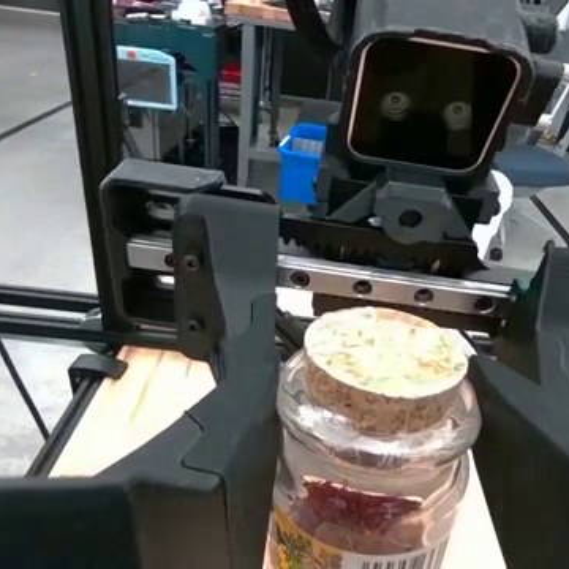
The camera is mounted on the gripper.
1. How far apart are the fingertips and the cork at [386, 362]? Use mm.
The distance separating the cork at [386, 362] from the fingertips is 23 mm.
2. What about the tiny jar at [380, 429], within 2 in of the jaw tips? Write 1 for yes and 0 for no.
1
